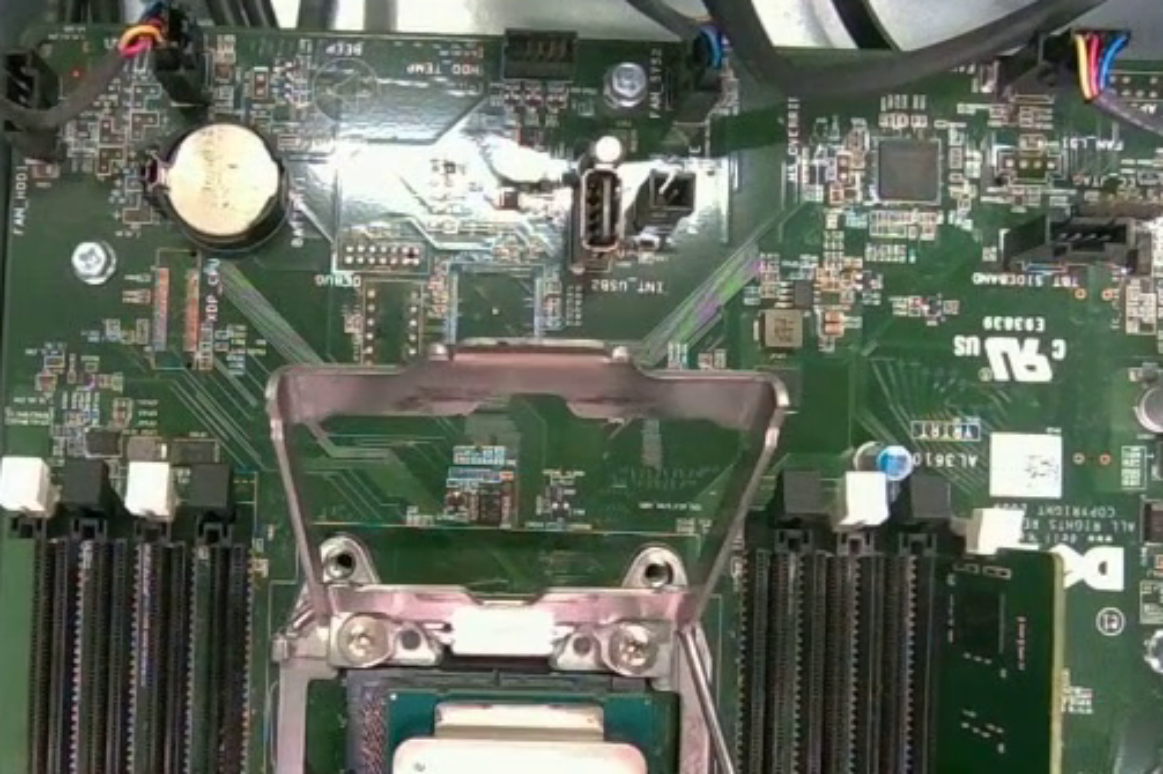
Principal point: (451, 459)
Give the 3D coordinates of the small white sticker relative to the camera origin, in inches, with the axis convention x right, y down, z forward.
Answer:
(4.1, 0.1, 6.5)
